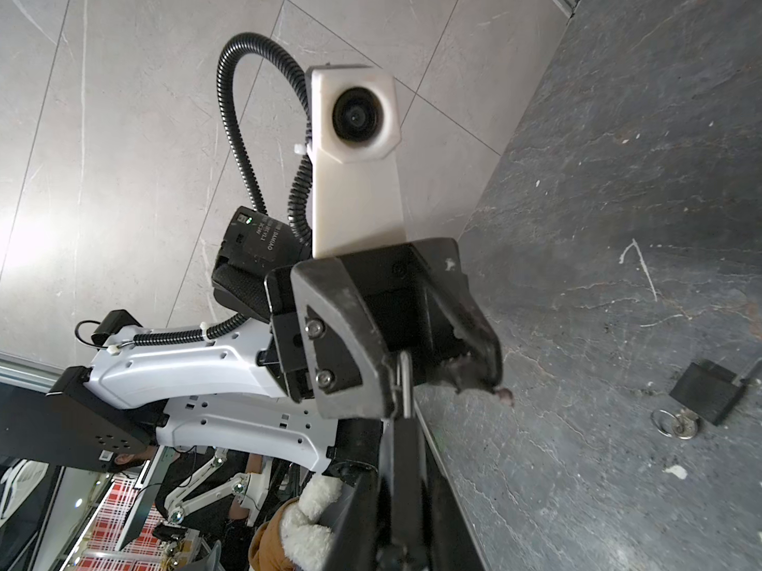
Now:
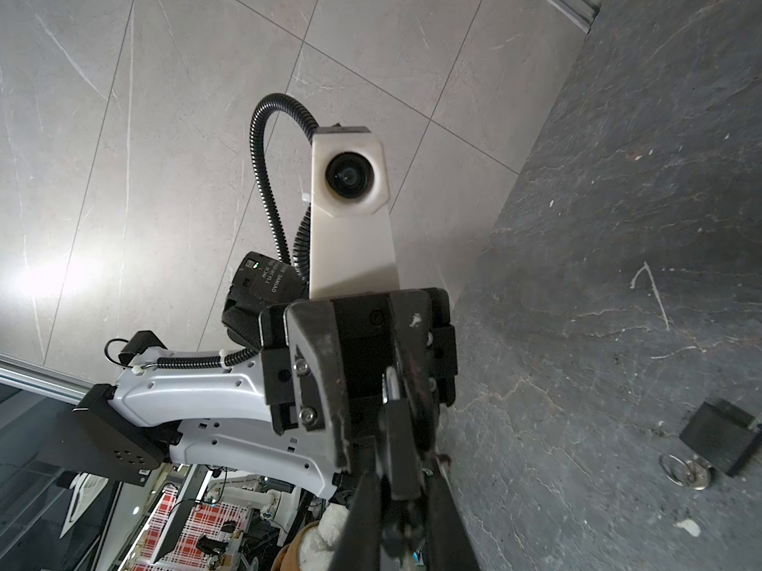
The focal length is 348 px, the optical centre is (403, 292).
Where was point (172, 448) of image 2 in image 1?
[159, 430]
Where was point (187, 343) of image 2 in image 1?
[155, 320]
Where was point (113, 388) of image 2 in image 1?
[88, 369]
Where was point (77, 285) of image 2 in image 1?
[23, 256]
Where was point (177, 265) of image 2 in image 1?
[142, 236]
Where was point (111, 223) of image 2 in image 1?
[63, 187]
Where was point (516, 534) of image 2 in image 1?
[510, 492]
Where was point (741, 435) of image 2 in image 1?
[726, 389]
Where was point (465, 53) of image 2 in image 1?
[452, 26]
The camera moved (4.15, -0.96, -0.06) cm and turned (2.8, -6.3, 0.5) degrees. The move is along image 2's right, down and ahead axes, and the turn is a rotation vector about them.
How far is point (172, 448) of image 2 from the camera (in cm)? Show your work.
Same point in image 1: (159, 430)
Lens distortion: small, but non-square pixels can throw off triangulation
Depth ≈ 38.4 cm
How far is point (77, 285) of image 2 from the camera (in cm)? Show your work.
Same point in image 1: (23, 256)
Lens distortion: small
Without the rotation = (23, 256) rotated by (-2.8, 6.3, -0.5) degrees = (99, 279)
Disparity in x = 99 − 77 = 22 px
Pixels from centre = 99 − 403 = -304 px
Depth = (focal length × move right − pixels from centre × move ahead) / disparity = (348 × 4.15 − (-304) × (-0.06)) / 22 = (1444.2 − 18.24) / 22 = 1425.96 / 22 = 64.8 cm
